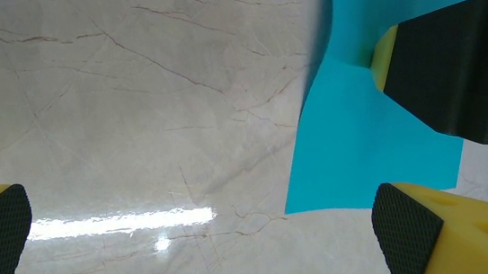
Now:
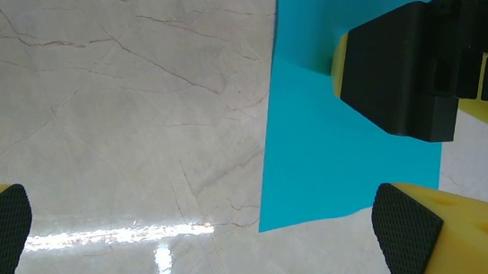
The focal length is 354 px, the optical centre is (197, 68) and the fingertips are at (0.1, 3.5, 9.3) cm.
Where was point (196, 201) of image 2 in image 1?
[197, 210]
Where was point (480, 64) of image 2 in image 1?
out of view
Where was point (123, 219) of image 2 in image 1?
[118, 233]
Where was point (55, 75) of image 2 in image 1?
[37, 76]
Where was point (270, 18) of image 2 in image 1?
[283, 8]
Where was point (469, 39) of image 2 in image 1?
out of view
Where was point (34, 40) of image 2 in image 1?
[12, 36]
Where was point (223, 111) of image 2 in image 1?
[228, 112]
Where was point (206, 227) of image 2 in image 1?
[208, 237]
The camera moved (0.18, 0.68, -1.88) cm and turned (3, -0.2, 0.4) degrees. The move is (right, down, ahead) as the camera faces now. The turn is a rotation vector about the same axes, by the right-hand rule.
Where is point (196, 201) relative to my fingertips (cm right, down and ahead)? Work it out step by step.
In image 1: (197, 210)
Lens distortion: small
Corrected for the turn = (197, 210) rotated by (-3, 0.2, -0.4) degrees = (199, 232)
Shift in y = 232 - 201 = 31 px
Pixels from centre = 232 - 68 = 164 px
Depth = (focal length × move down - pixels from centre × move ahead) / shift = (354 × 0.68 - 164 × (-1.88)) / 31 = (240.72 - (-308.32)) / 31 = 549.04 / 31 = 17.7 cm
Right of the camera = (x - centre x) × depth / focal length = (196 - 197) × 17.7 / 354 = 0.0 cm
Down from the camera = (y - centre y) × depth / focal length = (201 - 68) × 17.7 / 354 = 6.6 cm
From the fingertips = (right, down, depth) - fingertips = (0.0, 6.6, 17.7) - (0.1, 3.5, 9.3) = (-0.1, 3.1, 8.4) cm
Between the fingers? no
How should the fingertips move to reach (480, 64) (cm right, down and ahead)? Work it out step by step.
In image 1: out of view, so can't triangulate
Depth ≈ 14.7 cm
Right of the camera ≈ 11.9 cm
Down from the camera ≈ -0.2 cm
From the fingertips = (right, down, depth) - fingertips = (11.9, -0.2, 14.7) - (0.1, 3.5, 9.3) = (11.8, -3.7, 5.4) cm
Between the fingers? no
